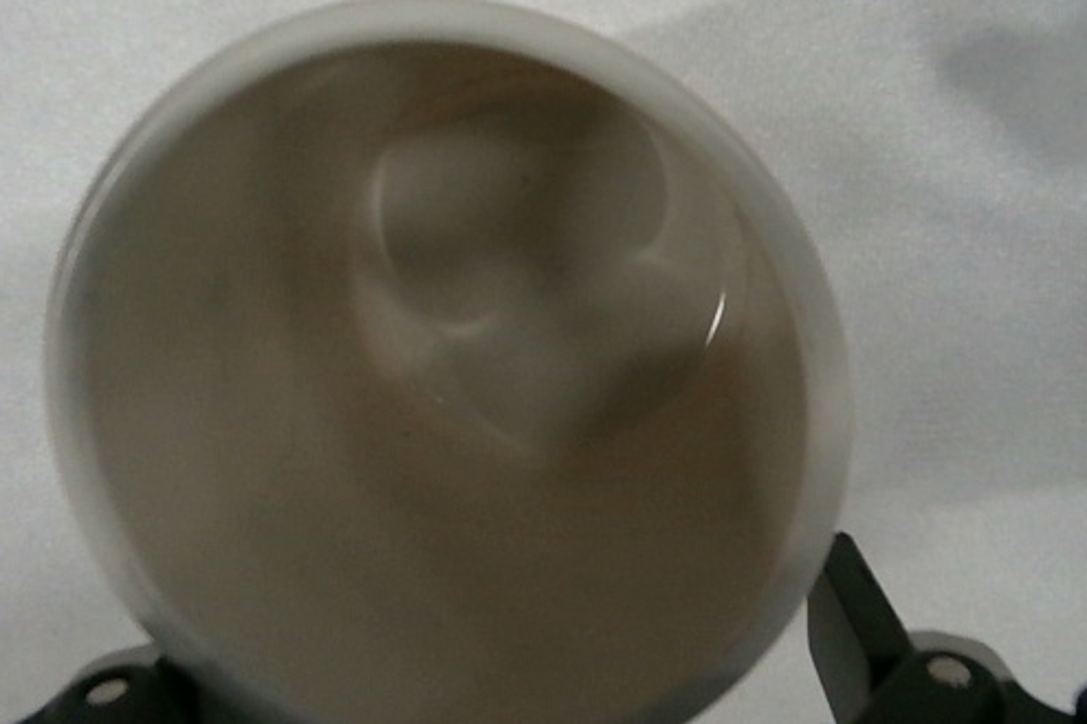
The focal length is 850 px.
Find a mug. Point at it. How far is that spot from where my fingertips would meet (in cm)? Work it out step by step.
Where the fingertips would meet: at (558, 549), depth ≈ 16.4 cm
Mug: at (445, 392), depth ≈ 17.7 cm
Forward = object depth − fingertip depth = 17.7 − 16.4 = 1.3 cm
Right of the fingertips ≈ -2.4 cm
Down from the fingertips ≈ -2.8 cm
Distance = √(forward² + right² + down²) = √(1.3² + (-2.4)² + (-2.8)²) = 3.9 cm
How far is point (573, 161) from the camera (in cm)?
16.7
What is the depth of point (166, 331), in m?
0.12
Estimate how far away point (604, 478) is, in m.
0.17
